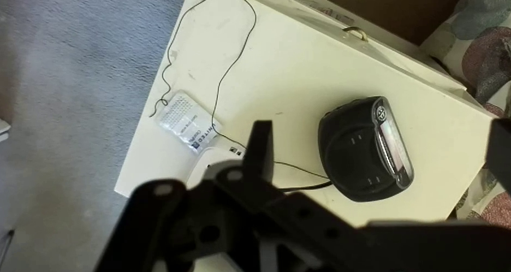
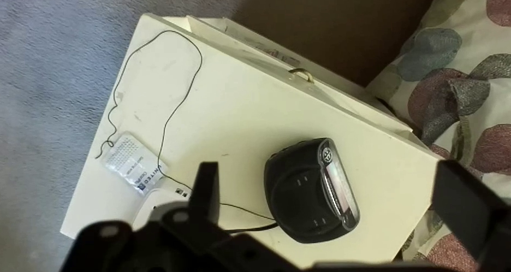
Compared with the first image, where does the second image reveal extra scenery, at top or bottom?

Top

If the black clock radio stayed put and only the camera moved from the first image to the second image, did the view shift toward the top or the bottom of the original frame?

The top

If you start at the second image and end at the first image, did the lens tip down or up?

Down

